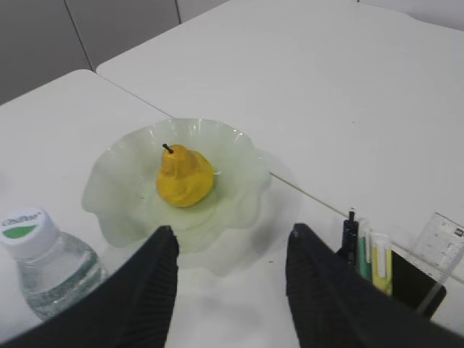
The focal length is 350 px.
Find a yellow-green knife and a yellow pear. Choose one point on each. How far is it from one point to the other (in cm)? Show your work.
Yellow-green knife: pixel (380, 263), depth ≈ 28.5 cm
Yellow pear: pixel (185, 176), depth ≈ 42.2 cm
Difference in the image plane ≈ 18.5 cm
Depth difference = 42.2 − 28.5 = 13.7 cm
Total distance = √(difference in the image plane² + depth difference²) = √(18.5² + 13.7²) = 23.0 cm
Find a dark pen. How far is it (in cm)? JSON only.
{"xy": [349, 235], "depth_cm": 28.0}
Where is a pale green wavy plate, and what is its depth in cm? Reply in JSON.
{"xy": [102, 196], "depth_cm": 43.4}
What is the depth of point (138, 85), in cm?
69.9
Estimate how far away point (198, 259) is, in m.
0.410
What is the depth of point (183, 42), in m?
0.823
